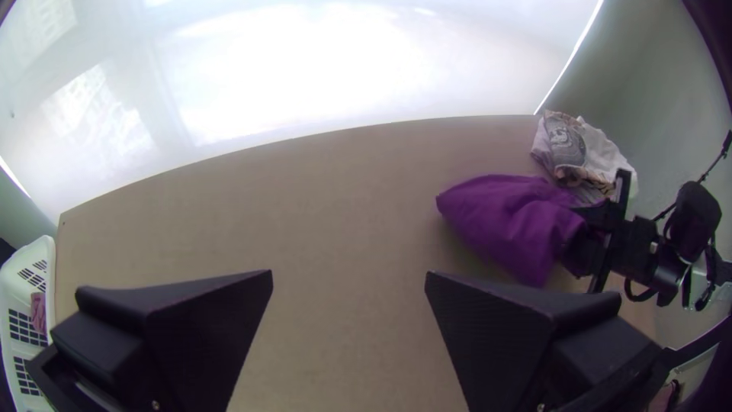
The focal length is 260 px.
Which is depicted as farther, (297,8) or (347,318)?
(297,8)

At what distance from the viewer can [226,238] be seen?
29.5 cm

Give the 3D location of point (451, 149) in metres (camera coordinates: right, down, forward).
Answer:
(0.173, -0.101, 0.405)

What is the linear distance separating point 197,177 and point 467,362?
38.0 centimetres

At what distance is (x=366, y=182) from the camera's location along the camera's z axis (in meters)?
0.354

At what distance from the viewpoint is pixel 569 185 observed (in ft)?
1.251

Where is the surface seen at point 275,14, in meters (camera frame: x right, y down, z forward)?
(-0.128, -0.350, 0.361)

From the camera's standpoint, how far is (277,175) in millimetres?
345

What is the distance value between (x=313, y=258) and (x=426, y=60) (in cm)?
54.0

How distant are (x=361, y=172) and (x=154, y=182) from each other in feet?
1.035

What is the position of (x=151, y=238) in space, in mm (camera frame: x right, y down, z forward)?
(-263, 37, 280)

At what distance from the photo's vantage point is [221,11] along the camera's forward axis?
12.36 inches

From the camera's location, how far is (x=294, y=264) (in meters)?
0.290

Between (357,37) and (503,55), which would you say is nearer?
(357,37)

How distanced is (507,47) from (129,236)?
0.950m

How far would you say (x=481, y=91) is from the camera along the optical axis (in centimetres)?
68.0

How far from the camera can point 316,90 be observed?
54.2cm

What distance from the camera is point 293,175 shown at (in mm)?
347

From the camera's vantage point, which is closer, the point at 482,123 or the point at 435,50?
the point at 482,123

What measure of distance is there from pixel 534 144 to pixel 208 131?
71.6 centimetres

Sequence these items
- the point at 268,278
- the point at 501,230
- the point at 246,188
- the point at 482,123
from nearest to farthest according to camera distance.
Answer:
the point at 268,278 → the point at 501,230 → the point at 246,188 → the point at 482,123

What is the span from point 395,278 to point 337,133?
231 mm

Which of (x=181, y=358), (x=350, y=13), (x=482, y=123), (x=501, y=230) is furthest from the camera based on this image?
(x=482, y=123)
